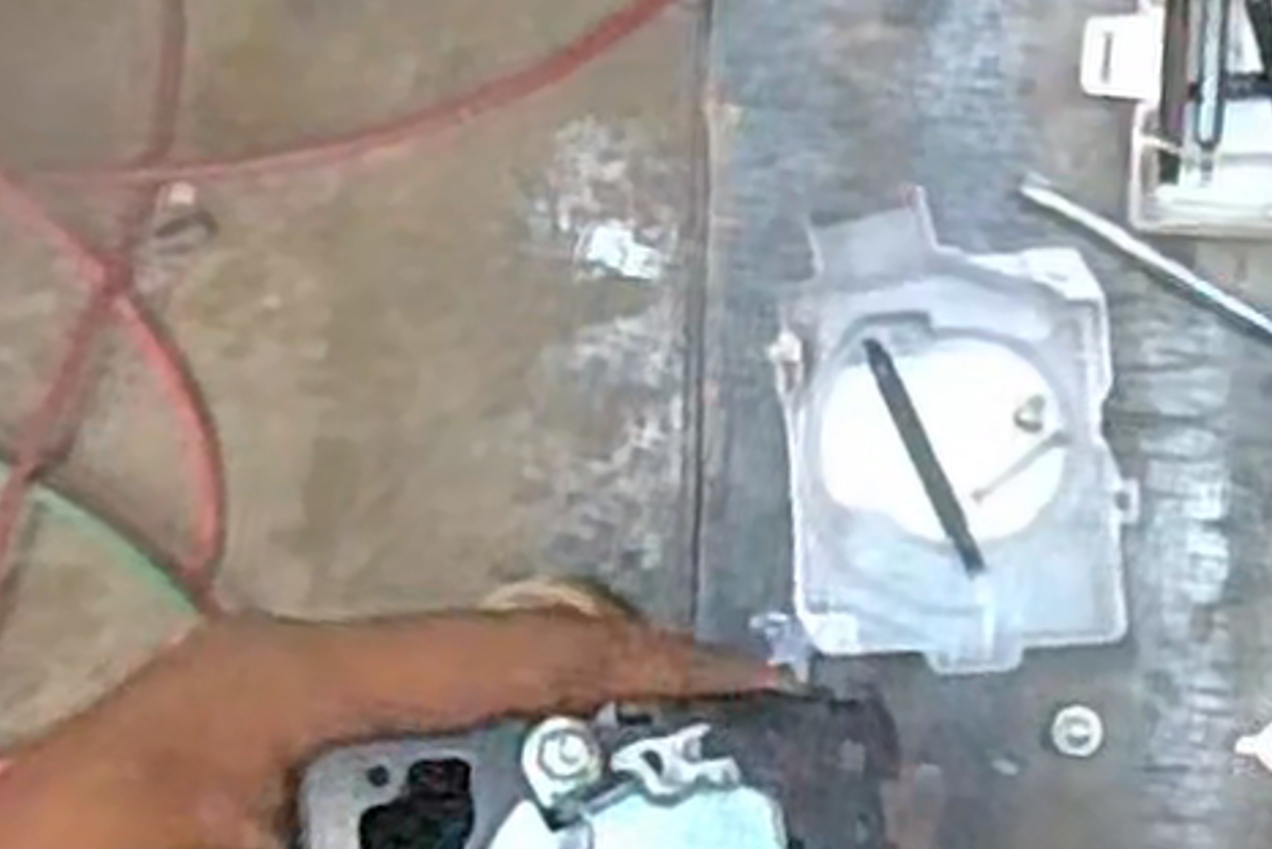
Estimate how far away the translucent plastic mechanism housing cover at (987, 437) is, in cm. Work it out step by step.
Endpoints: (918, 191), (921, 663)
Real span ≈ 11.7 cm
Span in pixels = √((921 - 918)² + (663 - 191)²) = 472 px
Focal length ≈ 2080 px
Depth = focal length · real span / span in pixels = 2080 · 11.7 / 472 = 51.6 cm
